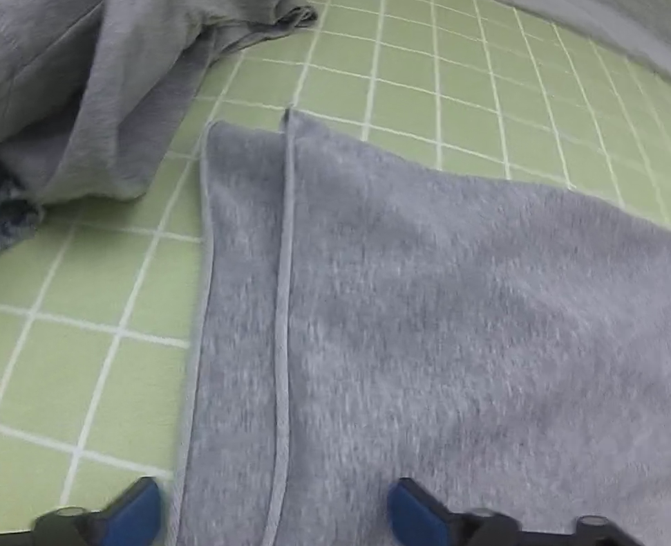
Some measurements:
- Work out which of pixel (289, 32) and pixel (61, 331) is closer to the camera.
- pixel (61, 331)
- Tell me how far it is between pixel (101, 66) and pixel (312, 504).
- 16.0 cm
- Pixel (139, 29) — depth?
- 15.9 cm
- I'm checking: pixel (159, 340) further than 40 cm from the camera? Return a boolean.
- false
